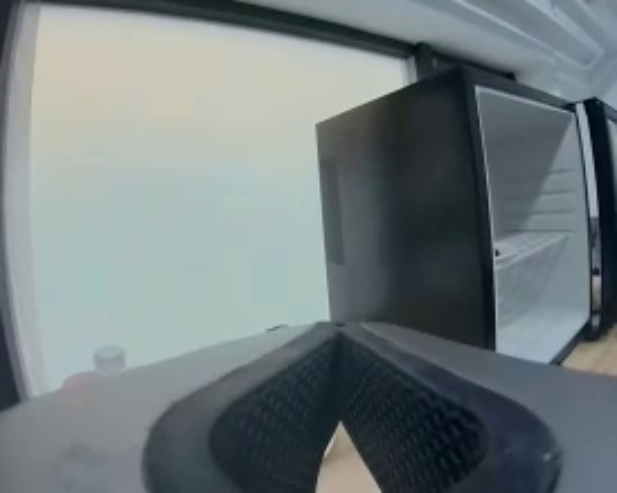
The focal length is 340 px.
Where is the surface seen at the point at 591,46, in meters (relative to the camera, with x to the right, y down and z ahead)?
(2.064, -1.335, 1.703)

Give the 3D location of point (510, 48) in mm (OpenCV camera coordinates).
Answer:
(1087, -1013, 1426)

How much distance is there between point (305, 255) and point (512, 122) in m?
0.819

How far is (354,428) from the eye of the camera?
112 millimetres

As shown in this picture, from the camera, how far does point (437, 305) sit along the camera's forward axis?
0.427m

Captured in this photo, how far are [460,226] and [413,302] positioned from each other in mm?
138

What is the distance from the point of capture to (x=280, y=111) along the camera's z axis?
1.127 meters

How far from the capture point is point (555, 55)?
169.0 centimetres

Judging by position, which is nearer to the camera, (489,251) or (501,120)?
(489,251)

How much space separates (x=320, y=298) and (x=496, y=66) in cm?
170.2

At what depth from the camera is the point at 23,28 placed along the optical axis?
2.351 ft

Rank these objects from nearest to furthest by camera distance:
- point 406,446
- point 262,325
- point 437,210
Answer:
1. point 406,446
2. point 437,210
3. point 262,325

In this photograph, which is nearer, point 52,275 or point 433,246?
point 433,246

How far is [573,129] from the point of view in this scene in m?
0.526

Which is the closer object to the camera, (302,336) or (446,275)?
(302,336)

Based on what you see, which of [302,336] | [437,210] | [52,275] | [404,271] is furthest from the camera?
[52,275]

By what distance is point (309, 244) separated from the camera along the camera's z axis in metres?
1.215

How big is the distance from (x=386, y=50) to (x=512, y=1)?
78.4 cm

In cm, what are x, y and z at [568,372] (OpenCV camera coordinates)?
(6.3, 3.5, 7.3)

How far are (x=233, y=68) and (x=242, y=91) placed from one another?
0.086m

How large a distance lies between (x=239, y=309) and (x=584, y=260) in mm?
946

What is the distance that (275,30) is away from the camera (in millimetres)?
1073

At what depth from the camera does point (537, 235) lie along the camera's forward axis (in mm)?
608
